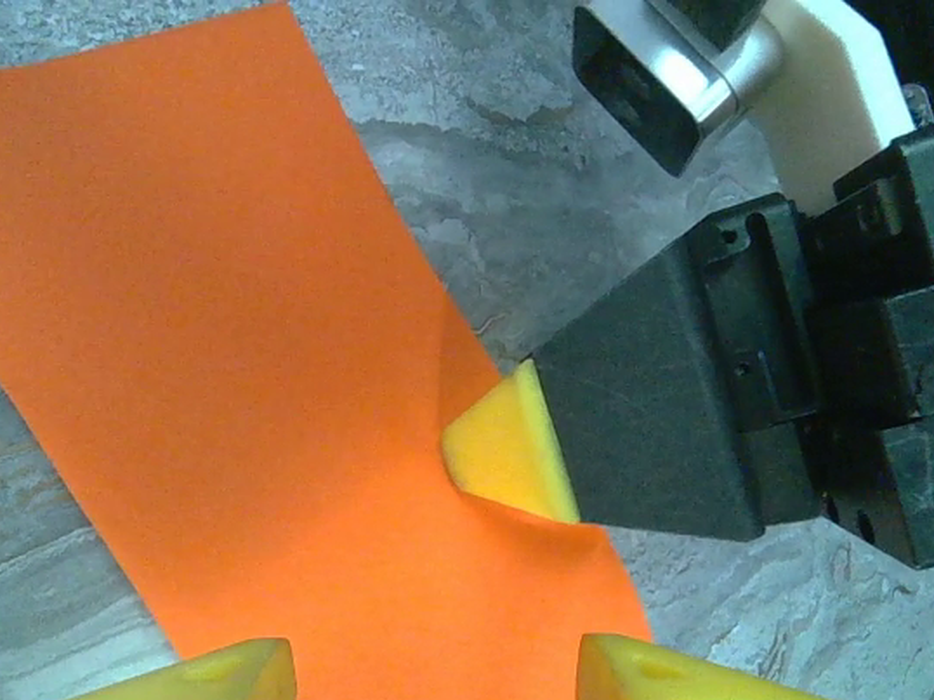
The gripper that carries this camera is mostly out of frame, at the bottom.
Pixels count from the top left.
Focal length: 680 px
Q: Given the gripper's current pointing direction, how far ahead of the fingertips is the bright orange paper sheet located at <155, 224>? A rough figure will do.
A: 3 in
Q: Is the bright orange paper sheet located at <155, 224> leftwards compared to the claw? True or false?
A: true
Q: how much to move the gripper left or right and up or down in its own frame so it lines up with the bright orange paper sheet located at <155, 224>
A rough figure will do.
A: left 2 in, up 2 in
